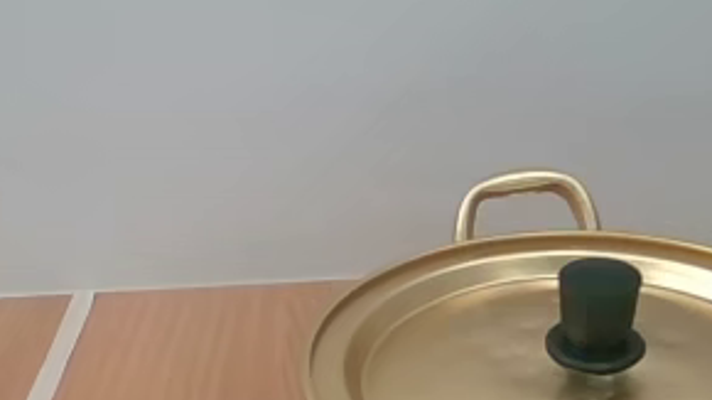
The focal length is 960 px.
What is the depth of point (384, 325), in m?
0.315
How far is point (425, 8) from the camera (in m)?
0.427
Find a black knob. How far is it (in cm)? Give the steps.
Location: (597, 315)
Edges: (595, 258), (595, 374)
Apparent span = 374 - 258 = 116 px
Physical span ≈ 3.3 cm
Depth = focal length · physical span / apparent span = 960 · 3.3 / 116 = 27.3 cm
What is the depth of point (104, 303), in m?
0.495
